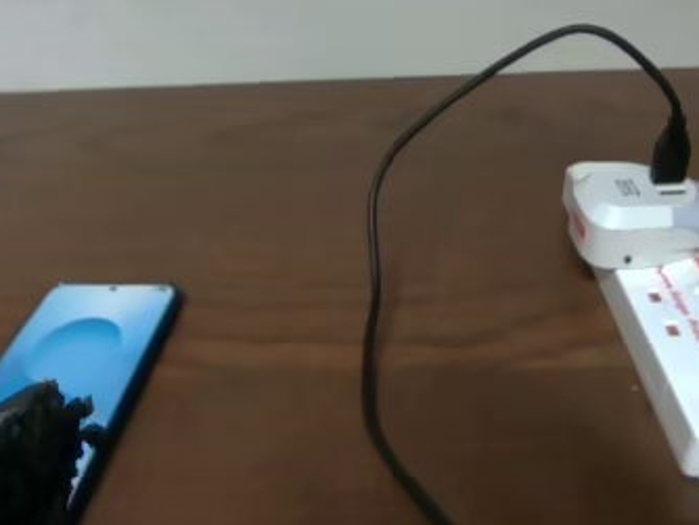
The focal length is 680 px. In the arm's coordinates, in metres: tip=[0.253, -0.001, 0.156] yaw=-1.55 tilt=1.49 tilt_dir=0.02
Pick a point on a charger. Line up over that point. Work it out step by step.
Charger: at (375, 268)
Spot straight below the gripper: below the picture
Gap right in the picture ≈ -0.011 m
Gap up in the picture ≈ 0.241 m
Picture right, in the arm's axes = (cos(yaw), sin(yaw)) = (cos(-1.55), sin(-1.55)) = (0.021, -1.000)
Picture up, in the arm's axes = (-sin(yaw), cos(yaw)) = (1.000, 0.021)
Move = gap right × picture right + gap up × picture up = -0.011 × (0.021, -1.000) + 0.241 × (1.000, 0.021) = (0.241, 0.016) m
New position = tip + move = (0.253, -0.001) + (0.241, 0.016) = (0.494, 0.015) m
Length of the move = √(0.241² + 0.016²) = 0.242 m
Already lined up (within 0.02 m)? 0.242 ≥ 0.02, so no
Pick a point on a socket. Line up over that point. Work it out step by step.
Socket: at (691, 346)
Spot straight below the gripper: below the picture
Gap right in the picture ≈ 0.126 m
Gap up in the picture ≈ 0.153 m
Picture right, in the arm's axes = (cos(yaw), sin(yaw)) = (cos(-1.55), sin(-1.55)) = (0.021, -1.000)
Picture up, in the arm's axes = (-sin(yaw), cos(yaw)) = (1.000, 0.021)
Move = gap right × picture right + gap up × picture up = 0.126 × (0.021, -1.000) + 0.153 × (1.000, 0.021) = (0.156, -0.123) m
New position = tip + move = (0.253, -0.001) + (0.156, -0.123) = (0.409, -0.124) m
Length of the move = √(0.156² + (-0.123)²) = 0.199 m
Already lined up (within 0.02 m)? 0.199 ≥ 0.02, so no
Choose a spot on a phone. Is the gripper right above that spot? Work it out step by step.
Phone: at (68, 356)
Spot straight below the gripper: below the picture
Gap right in the picture ≈ -0.158 m
Gap up in the picture ≈ 0.177 m
Picture right, in the arm's axes = (cos(yaw), sin(yaw)) = (cos(-1.55), sin(-1.55)) = (0.021, -1.000)
Picture up, in the arm's axes = (-sin(yaw), cos(yaw)) = (1.000, 0.021)
Move = gap right × picture right + gap up × picture up = -0.158 × (0.021, -1.000) + 0.177 × (1.000, 0.021) = (0.174, 0.162) m
New position = tip + move = (0.253, -0.001) + (0.174, 0.162) = (0.427, 0.161) m
Length of the move = √(0.174² + 0.162²) = 0.238 m
Lined up (within 0.02 m)? 0.238 ≥ 0.02, so no
